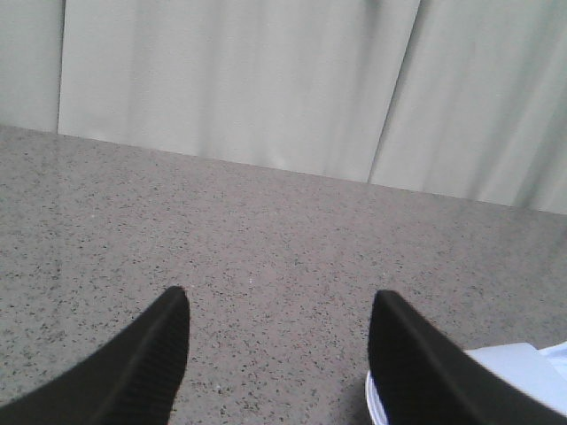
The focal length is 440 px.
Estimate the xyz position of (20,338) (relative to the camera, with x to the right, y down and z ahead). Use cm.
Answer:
(-16.6, 9.1, 27.8)

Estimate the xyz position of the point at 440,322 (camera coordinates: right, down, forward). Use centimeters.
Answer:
(14.0, 11.5, 39.4)

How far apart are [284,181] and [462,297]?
262mm

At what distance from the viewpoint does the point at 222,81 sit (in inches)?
22.67

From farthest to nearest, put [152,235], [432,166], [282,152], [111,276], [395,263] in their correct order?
1. [432,166]
2. [282,152]
3. [395,263]
4. [152,235]
5. [111,276]

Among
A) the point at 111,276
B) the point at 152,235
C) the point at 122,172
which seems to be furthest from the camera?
the point at 122,172

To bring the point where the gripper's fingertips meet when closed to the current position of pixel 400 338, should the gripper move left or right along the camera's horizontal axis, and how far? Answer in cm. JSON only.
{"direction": "right", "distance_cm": 2.5}

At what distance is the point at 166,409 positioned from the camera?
0.305ft

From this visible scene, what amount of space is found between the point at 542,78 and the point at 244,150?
0.435 m

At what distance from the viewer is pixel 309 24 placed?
1.786 ft

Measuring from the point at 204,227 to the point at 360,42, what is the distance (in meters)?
0.324

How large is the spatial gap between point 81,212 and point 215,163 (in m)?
0.211

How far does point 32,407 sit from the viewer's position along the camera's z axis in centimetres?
6.2

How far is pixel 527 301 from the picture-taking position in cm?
46.1

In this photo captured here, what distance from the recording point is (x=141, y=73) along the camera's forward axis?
0.535 metres

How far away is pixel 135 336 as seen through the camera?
3.33 inches

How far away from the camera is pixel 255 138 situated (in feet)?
2.002

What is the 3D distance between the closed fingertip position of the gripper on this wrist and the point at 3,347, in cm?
23.7

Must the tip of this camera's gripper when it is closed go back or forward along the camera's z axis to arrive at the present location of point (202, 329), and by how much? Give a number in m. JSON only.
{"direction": "forward", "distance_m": 0.203}

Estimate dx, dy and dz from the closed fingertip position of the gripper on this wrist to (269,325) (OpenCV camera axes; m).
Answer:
(-0.011, 0.068, 0.223)

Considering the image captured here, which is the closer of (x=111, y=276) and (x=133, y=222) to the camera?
(x=111, y=276)

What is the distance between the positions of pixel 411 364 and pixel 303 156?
1.795ft

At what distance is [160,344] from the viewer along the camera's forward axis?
0.279ft

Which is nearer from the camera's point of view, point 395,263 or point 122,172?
point 395,263

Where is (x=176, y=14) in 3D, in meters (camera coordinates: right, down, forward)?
(-0.125, -0.210, 0.512)

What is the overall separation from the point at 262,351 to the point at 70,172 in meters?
0.307

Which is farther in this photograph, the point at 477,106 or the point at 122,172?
the point at 477,106
